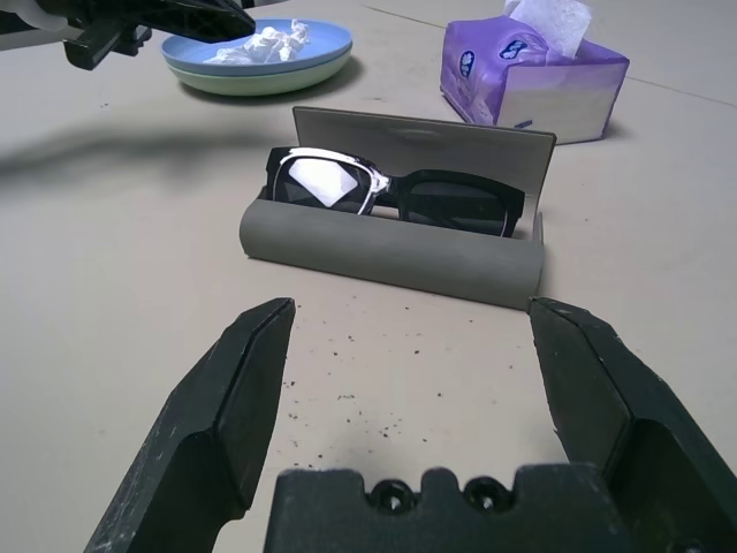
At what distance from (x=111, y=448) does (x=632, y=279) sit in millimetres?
247

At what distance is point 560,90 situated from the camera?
312mm

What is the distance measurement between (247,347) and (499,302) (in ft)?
0.489

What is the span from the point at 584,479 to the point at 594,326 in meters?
0.047

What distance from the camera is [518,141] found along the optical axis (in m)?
0.244

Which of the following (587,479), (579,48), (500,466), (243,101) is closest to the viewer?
(587,479)

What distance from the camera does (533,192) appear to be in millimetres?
263

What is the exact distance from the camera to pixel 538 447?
16.4cm

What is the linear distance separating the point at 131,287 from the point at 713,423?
0.261 metres

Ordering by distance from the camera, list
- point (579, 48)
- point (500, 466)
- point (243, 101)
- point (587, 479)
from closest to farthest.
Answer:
1. point (587, 479)
2. point (500, 466)
3. point (579, 48)
4. point (243, 101)

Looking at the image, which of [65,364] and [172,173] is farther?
[172,173]

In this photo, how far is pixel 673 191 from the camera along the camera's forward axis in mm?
293

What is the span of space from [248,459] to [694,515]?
75 millimetres

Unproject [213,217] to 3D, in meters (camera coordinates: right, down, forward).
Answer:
(-0.091, -0.034, 0.276)

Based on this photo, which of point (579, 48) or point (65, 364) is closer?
point (65, 364)

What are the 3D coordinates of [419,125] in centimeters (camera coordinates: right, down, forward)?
(3.2, -8.4, 25.5)

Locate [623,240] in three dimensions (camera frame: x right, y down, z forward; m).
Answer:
(0.147, -0.019, 0.255)

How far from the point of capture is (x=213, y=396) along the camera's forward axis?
0.269 ft

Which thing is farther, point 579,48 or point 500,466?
point 579,48

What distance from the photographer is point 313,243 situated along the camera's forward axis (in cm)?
23.1

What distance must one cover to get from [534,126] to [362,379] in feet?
0.789

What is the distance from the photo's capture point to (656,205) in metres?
0.281

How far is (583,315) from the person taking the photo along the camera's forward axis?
10.5 centimetres
